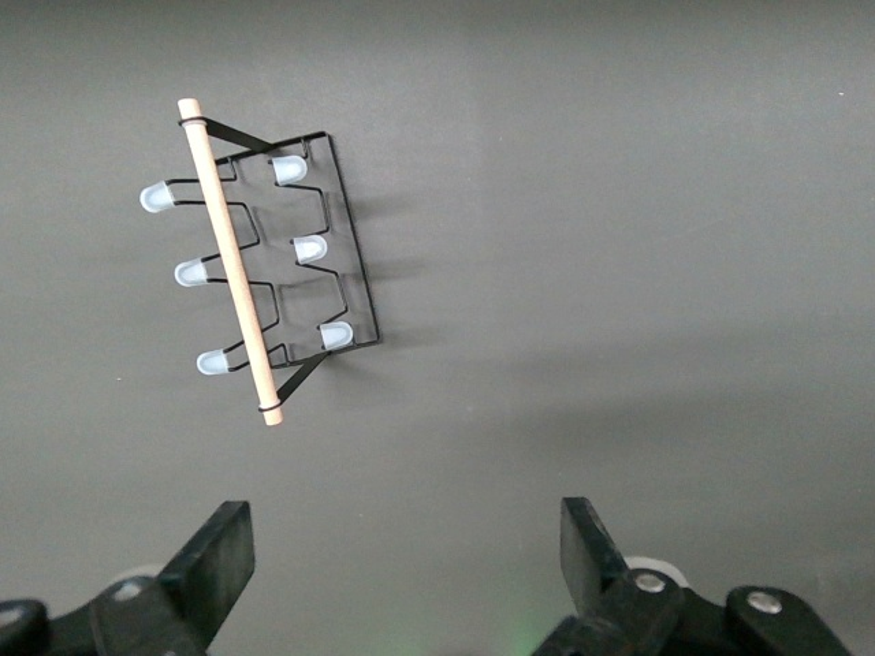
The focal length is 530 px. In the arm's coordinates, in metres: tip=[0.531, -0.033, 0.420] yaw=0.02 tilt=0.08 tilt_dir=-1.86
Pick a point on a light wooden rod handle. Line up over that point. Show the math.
Light wooden rod handle: at (189, 108)
Where the gripper would land: (442, 327)
Error right in the image ~ -0.171 m
Error up in the image ~ 0.187 m
Image right, in the arm's axes = (cos(yaw), sin(yaw)) = (cos(0.02), sin(0.02)) = (1.000, 0.020)
Image up, in the arm's axes = (-sin(yaw), cos(yaw)) = (-0.020, 1.000)
Move = error right * image right + error up * image up = -0.171 * (1.000, 0.020) + 0.187 * (-0.020, 1.000) = (-0.175, 0.184) m
New position = tip + move = (0.531, -0.033) + (-0.175, 0.184) = (0.356, 0.151) m
Distance to move = sqrt((-0.175)**2 + 0.184**2) = 0.254 m
Lined up before the move (within 0.02 m)? 0.254 >= 0.02, so no
